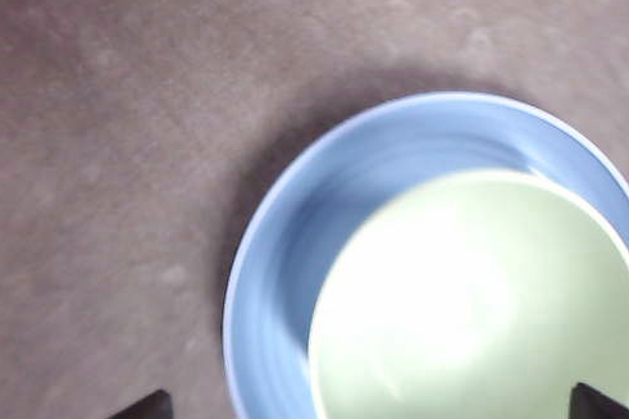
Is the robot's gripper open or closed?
Open
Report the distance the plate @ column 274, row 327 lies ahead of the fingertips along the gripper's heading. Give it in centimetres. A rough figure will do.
12 cm
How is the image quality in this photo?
The photo is somewhat blurry, with a bright overexposed glare on the pale green dish.
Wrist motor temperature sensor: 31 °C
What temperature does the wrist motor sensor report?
The wrist motor sensor reports 31 °C.
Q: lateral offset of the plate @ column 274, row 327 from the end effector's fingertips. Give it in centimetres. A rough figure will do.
Left 4 cm
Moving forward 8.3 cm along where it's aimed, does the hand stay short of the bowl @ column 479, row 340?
Yep
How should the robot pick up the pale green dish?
Gently, by its rim
